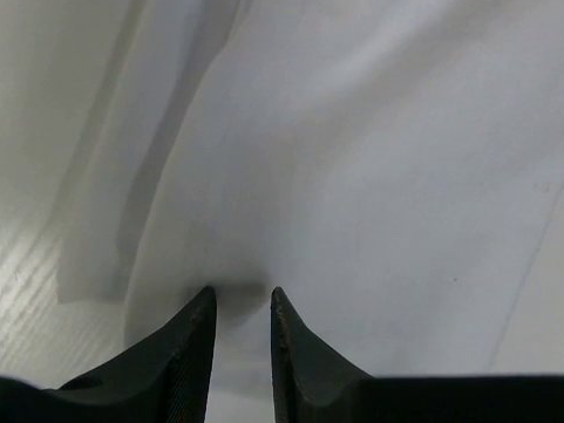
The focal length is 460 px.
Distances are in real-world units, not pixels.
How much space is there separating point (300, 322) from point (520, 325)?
6.68 inches

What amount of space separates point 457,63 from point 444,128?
0.080ft

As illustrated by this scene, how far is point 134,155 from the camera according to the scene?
5.85 inches

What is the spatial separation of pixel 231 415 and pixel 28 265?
9.8 cm

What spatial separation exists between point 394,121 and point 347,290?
6.9 centimetres

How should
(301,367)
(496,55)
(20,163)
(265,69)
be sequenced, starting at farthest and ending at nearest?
(496,55) > (265,69) > (20,163) > (301,367)

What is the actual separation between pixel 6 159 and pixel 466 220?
0.581 ft

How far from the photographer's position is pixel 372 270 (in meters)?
0.191

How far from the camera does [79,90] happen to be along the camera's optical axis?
139 mm

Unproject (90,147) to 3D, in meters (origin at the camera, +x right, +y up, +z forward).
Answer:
(-0.060, 0.020, 0.143)

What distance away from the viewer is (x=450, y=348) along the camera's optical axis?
21.7 centimetres

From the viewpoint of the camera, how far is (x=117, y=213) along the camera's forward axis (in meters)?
0.151

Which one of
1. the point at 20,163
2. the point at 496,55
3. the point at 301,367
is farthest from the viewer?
the point at 496,55

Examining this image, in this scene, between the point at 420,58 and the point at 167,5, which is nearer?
the point at 167,5

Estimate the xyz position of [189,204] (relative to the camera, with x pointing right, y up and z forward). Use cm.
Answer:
(-3.2, 0.2, 15.8)

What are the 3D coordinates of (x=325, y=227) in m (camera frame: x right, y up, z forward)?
(0.016, -0.007, 0.179)

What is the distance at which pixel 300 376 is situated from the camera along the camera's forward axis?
7.7cm

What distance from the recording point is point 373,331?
0.650 feet

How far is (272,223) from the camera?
0.170 meters

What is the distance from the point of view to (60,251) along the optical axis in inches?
5.77

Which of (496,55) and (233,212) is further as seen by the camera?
(496,55)

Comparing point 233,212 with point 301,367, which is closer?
point 301,367

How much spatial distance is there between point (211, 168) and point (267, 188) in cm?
2.2
